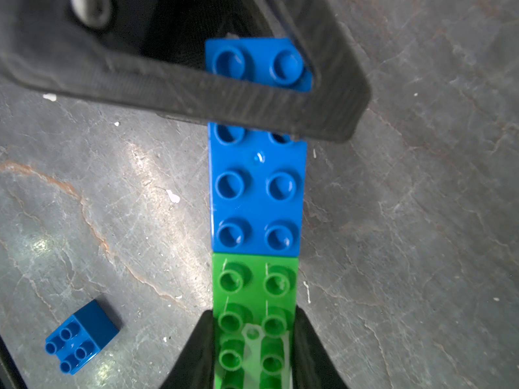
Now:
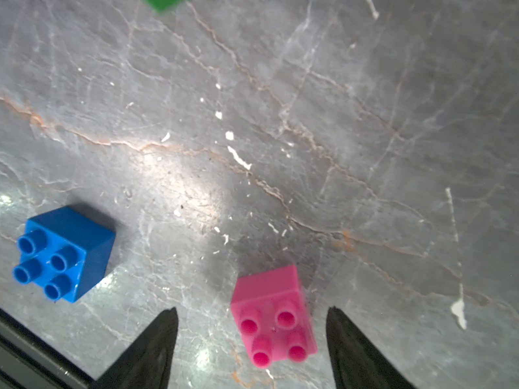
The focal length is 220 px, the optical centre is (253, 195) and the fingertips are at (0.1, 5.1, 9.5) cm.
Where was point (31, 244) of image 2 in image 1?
[70, 334]
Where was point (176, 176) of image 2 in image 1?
[175, 320]
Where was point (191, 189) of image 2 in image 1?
[180, 331]
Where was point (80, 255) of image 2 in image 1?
[94, 349]
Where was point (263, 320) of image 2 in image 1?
out of view
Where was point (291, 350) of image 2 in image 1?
out of view
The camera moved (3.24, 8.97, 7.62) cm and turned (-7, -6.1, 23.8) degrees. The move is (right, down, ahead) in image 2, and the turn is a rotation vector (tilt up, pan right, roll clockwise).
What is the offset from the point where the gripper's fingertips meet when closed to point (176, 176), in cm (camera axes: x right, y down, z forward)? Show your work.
Same point in image 1: (175, 320)
Lens distortion: small, but non-square pixels can throw off triangulation
Depth by eye ≈ 10.7 cm
Right of the camera = (x − centre x) × depth ÷ focal length = (176 − 253) × 10.7 ÷ 220 = -3.7 cm
Down from the camera = (y − centre y) × depth ÷ focal length = (176 − 195) × 10.7 ÷ 220 = -0.9 cm
Offset = (right, down, depth) − fingertips = (-3.7, -0.9, 10.7) − (0.1, 5.1, 9.5) = (-3.8, -6.0, 1.2) cm
Between the fingers? no
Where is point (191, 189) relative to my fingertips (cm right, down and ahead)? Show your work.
Same point in image 1: (180, 331)
Lens distortion: small, but non-square pixels can throw off triangulation
Depth by eye ≈ 10.7 cm
Right of the camera = (x − centre x) × depth ÷ focal length = (191 − 253) × 10.7 ÷ 220 = -3.0 cm
Down from the camera = (y − centre y) × depth ÷ focal length = (189 − 195) × 10.7 ÷ 220 = -0.3 cm
Offset = (right, down, depth) − fingertips = (-3.0, -0.3, 10.7) − (0.1, 5.1, 9.5) = (-3.1, -5.4, 1.2) cm
Between the fingers? no
